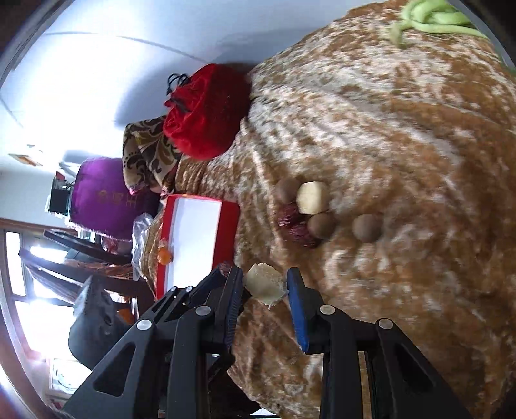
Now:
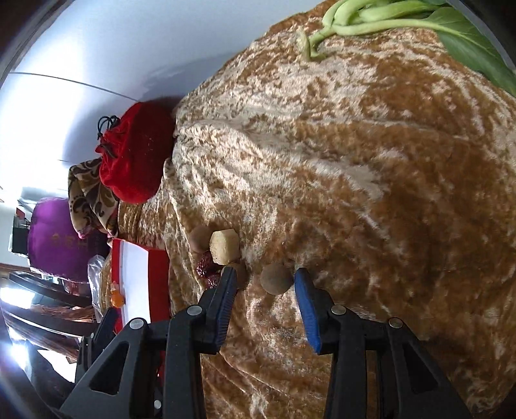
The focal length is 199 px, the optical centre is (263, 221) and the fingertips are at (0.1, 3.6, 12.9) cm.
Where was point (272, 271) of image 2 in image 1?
[363, 222]
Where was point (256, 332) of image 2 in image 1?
[334, 285]
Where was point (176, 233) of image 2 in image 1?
[253, 186]
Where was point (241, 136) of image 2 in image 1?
[339, 99]
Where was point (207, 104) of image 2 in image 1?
[290, 71]
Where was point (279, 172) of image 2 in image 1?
[374, 135]
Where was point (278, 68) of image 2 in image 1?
[365, 48]
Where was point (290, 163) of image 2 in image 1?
[388, 127]
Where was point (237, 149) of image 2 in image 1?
[334, 110]
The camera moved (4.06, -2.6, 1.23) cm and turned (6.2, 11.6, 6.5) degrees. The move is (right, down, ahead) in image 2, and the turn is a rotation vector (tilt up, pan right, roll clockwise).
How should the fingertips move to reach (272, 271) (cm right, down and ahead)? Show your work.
Same point in image 1: (363, 222)
Lens distortion: too large to triangulate
Depth ≈ 13.1 cm
Right of the camera = (x - centre x) * depth / focal length = (272 - 263) * 13.1 / 199 = 0.6 cm
Down from the camera = (y - centre y) * depth / focal length = (271 - 221) * 13.1 / 199 = 3.3 cm
Offset = (right, down, depth) - fingertips = (0.6, 3.3, 13.1) - (0.1, 3.6, 12.9) = (0.5, -0.3, 0.2) cm
Would closing now pinch that exact spot? yes
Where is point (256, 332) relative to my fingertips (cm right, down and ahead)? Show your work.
Same point in image 1: (334, 285)
Lens distortion: too large to triangulate
Depth ≈ 14.5 cm
Right of the camera ≈ -0.5 cm
Down from the camera ≈ 9.1 cm
Offset = (right, down, depth) - fingertips = (-0.5, 9.1, 14.5) - (0.1, 3.6, 12.9) = (-0.6, 5.5, 1.6) cm
Would closing now pinch that exact spot? no
